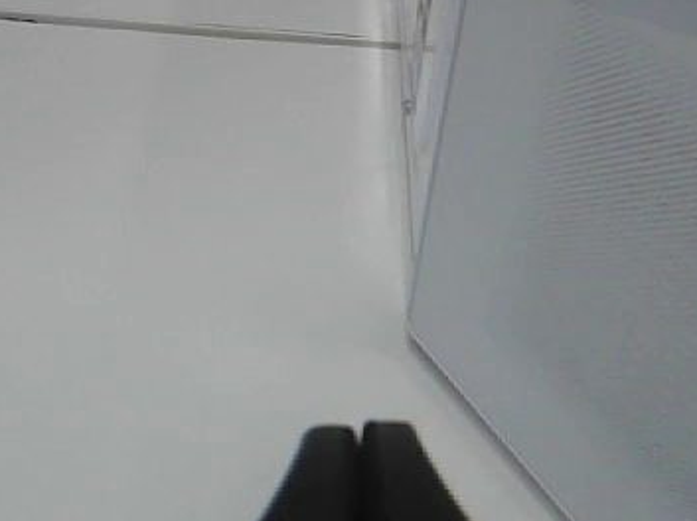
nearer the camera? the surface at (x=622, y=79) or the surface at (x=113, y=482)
The surface at (x=622, y=79).
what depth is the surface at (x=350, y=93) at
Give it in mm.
567 millimeters.
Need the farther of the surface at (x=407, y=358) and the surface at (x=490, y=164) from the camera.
The surface at (x=407, y=358).
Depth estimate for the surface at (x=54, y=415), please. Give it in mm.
408 millimeters.
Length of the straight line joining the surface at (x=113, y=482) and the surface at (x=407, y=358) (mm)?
136 millimeters.
